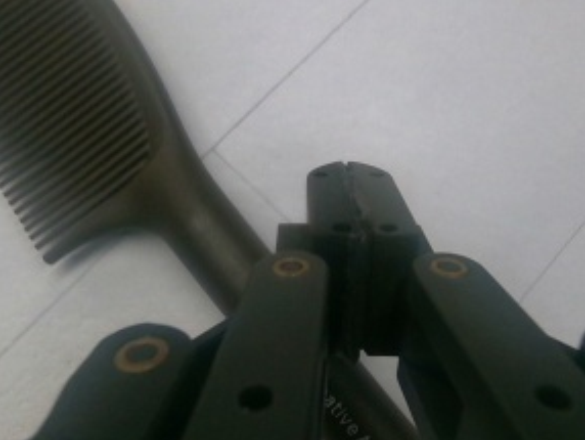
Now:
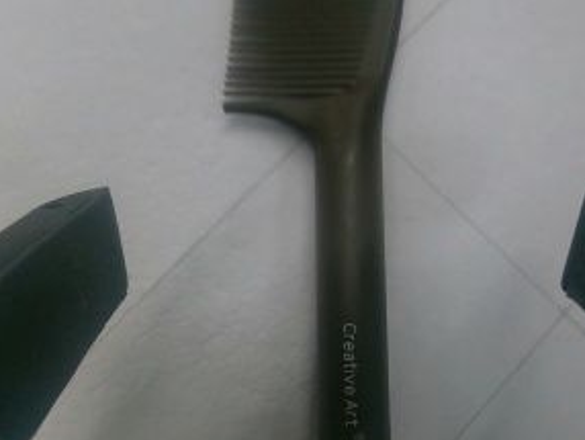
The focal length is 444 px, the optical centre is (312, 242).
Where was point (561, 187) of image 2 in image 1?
[450, 242]
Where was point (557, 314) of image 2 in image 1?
hidden
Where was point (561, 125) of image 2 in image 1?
[449, 176]
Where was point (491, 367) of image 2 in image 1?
out of view
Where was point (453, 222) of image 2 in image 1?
hidden
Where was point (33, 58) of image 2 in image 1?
out of view
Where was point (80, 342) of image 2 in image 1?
on the gripper
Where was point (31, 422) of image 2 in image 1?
on the gripper
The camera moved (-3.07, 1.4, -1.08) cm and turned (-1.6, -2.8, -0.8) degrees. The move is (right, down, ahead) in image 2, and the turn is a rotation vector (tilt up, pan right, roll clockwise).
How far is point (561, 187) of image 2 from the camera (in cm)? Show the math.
In image 1: (450, 242)
Lens distortion: small
With the camera's turn undone = (450, 242) rotated by (1.6, 2.8, 0.8) degrees = (474, 232)
Parallax in x = 474 - 561 = -87 px
Pixels from centre = 474 - 312 = 162 px
Depth = (focal length × move right - pixels from centre × move ahead) / parallax = (444 × (-3.07) - 162 × (-1.08)) / (-87) = (-1363.08 - (-174.96)) / (-87) = -1188.12 / (-87) = 13.7 cm
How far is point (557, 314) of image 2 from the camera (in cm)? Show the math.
In image 1: hidden, so can't triangulate
Estimated depth ≈ 13.1 cm
